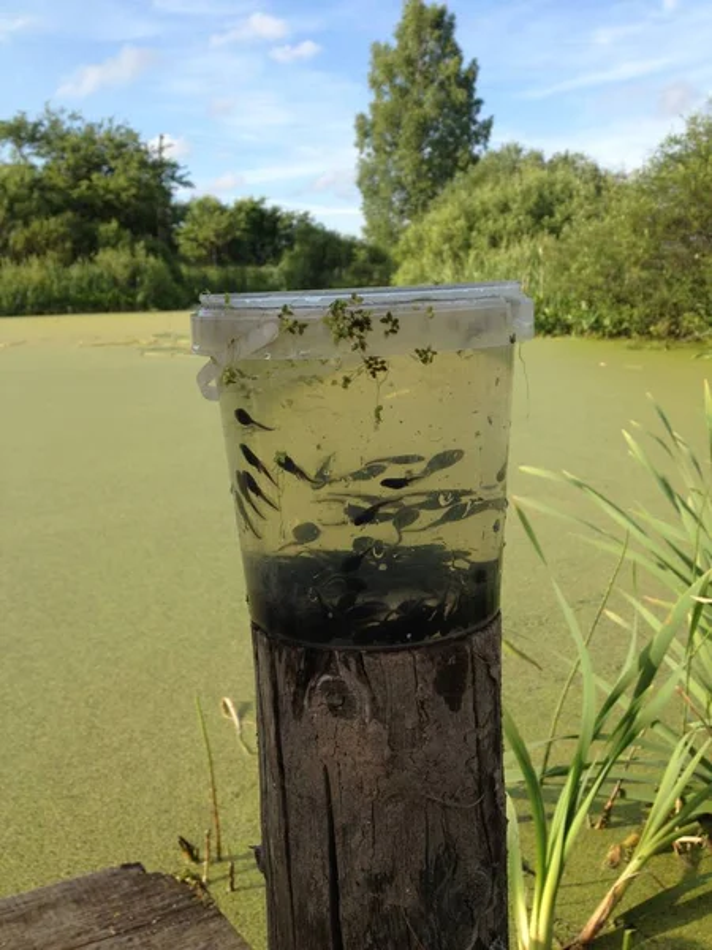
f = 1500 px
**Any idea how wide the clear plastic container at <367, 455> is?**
Approximately 13.4 cm

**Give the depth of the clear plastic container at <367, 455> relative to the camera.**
Approximately 55.4 cm

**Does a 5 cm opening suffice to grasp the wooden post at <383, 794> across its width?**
No

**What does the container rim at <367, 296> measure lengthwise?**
Approximately 12.2 cm

